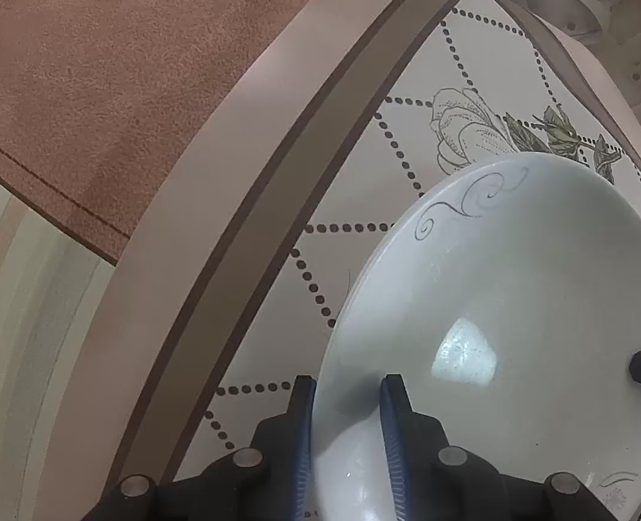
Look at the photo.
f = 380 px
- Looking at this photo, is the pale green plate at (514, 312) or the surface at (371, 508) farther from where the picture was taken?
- My answer is the pale green plate at (514, 312).
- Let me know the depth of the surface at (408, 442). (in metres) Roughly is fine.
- Estimated at 0.08 m.
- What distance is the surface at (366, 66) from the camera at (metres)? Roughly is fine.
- 0.15 m, roughly.
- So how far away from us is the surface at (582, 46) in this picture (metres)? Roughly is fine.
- It's about 0.18 m away.
